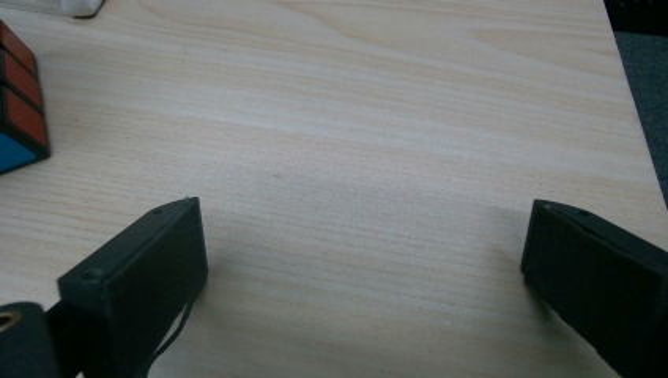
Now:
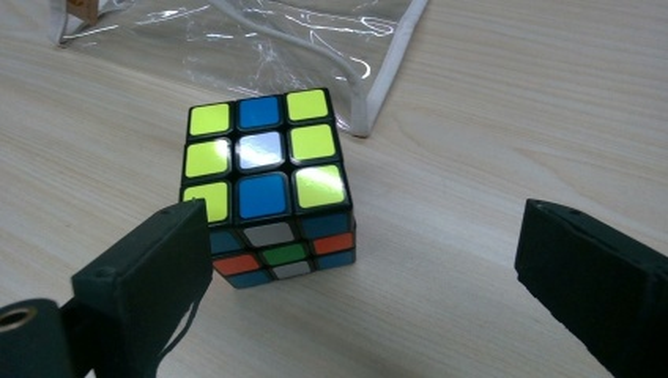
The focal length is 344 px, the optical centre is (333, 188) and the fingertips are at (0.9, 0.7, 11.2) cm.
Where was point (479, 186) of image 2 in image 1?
[229, 47]
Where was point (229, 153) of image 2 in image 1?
out of view
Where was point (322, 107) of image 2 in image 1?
out of view
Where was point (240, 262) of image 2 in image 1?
out of view
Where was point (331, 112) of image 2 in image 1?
out of view
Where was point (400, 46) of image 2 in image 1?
out of view
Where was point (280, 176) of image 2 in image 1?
out of view
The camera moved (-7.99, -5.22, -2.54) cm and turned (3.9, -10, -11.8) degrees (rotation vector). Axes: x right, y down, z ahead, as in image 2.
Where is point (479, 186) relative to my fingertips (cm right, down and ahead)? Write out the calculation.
Same point in image 1: (229, 47)
Lens distortion: small
With the camera's turn undone = (229, 47) rotated by (-3.9, 10, 11.8) degrees = (320, 66)
Parallax in x = 320 - 479 = -159 px
Pixels from centre = 320 - 333 = -13 px
Depth = (focal length · move right - pixels from centre · move ahead) / parallax = (344 · (-7.99) - (-13) · (-2.54)) / (-159) = (-2748.56 - 33.02) / (-159) = -2781.58 / (-159) = 17.5 cm
Right of the camera = (x - centre x) · depth / focal length = (479 - 333) · 17.5 / 344 = 7.4 cm
Down from the camera = (y - centre y) · depth / focal length = (186 - 188) · 17.5 / 344 = -0.1 cm
Offset = (right, down, depth) - fingertips = (7.4, -0.1, 17.5) - (0.9, 0.7, 11.2) = (6.5, -0.8, 6.3) cm
Would closing now pinch that exact spot? no
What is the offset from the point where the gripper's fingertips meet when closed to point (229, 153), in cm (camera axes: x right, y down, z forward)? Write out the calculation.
Same point in image 1: out of view, so can't triangulate
Depth by eye ≈ 12.1 cm
Right of the camera = (x - centre x) · depth / focal length = (229 - 333) · 12.1 / 344 = -3.7 cm
Down from the camera = (y - centre y) · depth / focal length = (153 - 188) · 12.1 / 344 = -1.2 cm
Offset = (right, down, depth) - fingertips = (-3.7, -1.2, 12.1) - (0.9, 0.7, 11.2) = (-4.6, -1.9, 0.9) cm
Would closing now pinch that exact spot? maybe
